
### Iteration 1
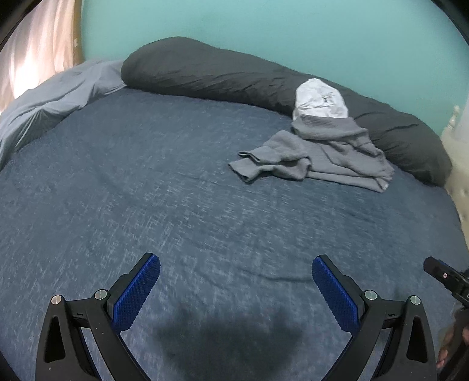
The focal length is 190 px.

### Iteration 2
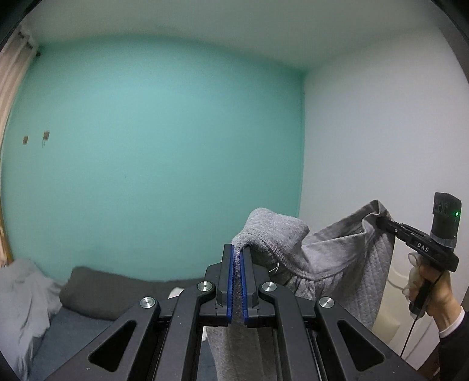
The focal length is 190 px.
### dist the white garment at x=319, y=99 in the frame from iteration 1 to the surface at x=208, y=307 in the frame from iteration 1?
703 millimeters.

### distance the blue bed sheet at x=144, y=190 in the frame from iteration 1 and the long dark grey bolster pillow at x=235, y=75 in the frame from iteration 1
532 millimeters.

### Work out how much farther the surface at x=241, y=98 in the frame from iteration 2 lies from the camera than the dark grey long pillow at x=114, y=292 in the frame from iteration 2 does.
533 millimeters.

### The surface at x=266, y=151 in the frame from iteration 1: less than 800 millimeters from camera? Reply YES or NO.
YES.

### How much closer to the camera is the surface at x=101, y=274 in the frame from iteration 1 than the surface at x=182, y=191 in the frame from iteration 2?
1095 millimeters.

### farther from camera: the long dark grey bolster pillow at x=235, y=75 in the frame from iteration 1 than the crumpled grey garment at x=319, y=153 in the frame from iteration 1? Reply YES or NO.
YES.

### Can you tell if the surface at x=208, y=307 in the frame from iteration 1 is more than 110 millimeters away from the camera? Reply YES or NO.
YES.

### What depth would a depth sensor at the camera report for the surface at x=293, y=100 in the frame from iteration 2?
1621 millimeters.

